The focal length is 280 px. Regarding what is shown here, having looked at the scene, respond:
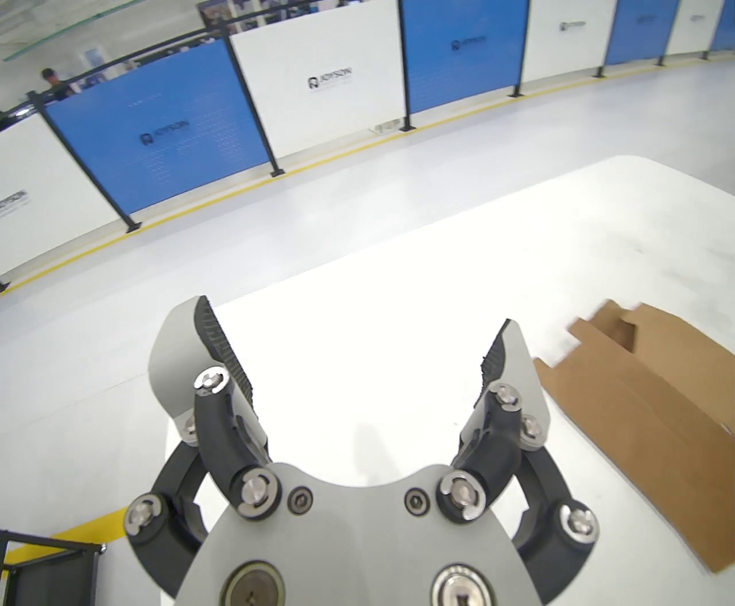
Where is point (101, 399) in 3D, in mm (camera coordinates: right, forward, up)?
(-1225, 1248, -432)

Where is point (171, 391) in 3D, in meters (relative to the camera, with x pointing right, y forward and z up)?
(-0.061, 0.089, -0.027)

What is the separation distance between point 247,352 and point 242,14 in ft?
8.78

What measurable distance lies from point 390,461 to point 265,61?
2.75m

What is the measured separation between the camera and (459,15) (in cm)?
221.2

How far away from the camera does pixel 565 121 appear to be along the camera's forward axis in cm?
229.2

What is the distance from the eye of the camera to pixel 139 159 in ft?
6.80

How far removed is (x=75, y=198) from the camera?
2.05m

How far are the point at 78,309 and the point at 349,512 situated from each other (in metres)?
2.46

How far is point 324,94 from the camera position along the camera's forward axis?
2247 millimetres

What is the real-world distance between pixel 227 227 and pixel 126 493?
1.66m

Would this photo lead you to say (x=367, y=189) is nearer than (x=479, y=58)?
Yes

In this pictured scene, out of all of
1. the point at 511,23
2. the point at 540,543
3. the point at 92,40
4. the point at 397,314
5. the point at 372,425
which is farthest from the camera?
the point at 511,23

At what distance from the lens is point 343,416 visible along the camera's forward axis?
0.30 m

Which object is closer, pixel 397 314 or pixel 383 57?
pixel 397 314

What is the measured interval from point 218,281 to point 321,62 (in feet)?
6.42

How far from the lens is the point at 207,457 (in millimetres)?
69

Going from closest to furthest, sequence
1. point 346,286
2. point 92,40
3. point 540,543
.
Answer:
point 540,543 < point 346,286 < point 92,40

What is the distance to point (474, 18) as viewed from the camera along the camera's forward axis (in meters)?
2.26

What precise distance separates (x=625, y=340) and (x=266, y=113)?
2725mm

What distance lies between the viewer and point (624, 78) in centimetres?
291.1

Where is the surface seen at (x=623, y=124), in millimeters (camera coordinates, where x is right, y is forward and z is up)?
(2264, 2111, 1571)

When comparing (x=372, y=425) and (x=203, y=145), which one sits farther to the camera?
(x=203, y=145)
